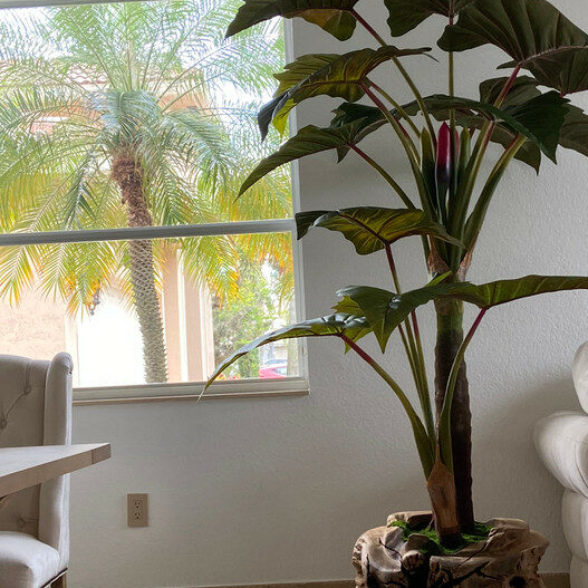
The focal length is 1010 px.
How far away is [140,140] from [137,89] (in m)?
0.18

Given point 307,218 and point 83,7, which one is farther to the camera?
point 83,7

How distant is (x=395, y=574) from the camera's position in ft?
7.92

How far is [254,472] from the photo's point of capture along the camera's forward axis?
3360 mm

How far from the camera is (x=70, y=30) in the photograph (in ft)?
11.8

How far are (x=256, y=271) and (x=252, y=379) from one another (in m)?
0.38

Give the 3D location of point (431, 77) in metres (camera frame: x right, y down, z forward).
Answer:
(0.46, -0.72, 3.39)

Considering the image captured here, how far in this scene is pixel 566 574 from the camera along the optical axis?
3278 millimetres

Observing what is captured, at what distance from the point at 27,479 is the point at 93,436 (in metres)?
1.48

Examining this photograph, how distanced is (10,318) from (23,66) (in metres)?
0.90

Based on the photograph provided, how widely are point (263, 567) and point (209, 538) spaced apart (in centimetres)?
21

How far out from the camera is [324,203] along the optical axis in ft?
11.1

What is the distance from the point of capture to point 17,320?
351 centimetres

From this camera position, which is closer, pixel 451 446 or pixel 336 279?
pixel 451 446

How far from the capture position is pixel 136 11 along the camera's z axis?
359cm

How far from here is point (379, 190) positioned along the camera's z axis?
3388mm

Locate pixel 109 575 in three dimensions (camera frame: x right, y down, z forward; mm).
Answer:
(-614, 938, 3344)

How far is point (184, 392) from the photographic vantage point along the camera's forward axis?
343cm

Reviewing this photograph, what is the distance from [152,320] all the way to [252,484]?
666mm

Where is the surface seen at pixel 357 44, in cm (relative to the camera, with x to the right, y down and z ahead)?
(21, -84, 341)

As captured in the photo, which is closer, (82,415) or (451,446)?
(451,446)
